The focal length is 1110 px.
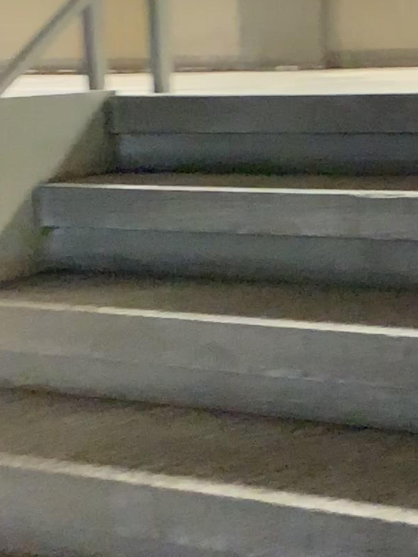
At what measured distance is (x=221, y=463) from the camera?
160 cm

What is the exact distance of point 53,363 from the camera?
190cm

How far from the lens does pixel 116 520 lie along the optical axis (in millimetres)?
1560

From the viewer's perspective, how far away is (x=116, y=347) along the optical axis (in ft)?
6.00

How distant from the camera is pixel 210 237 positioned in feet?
6.71

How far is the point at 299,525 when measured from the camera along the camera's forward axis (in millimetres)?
1409

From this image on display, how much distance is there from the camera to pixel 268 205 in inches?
78.6

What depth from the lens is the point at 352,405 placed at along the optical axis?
5.47 feet
